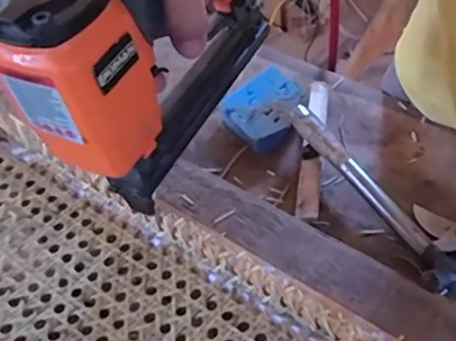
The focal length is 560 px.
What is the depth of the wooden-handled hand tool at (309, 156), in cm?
58.1
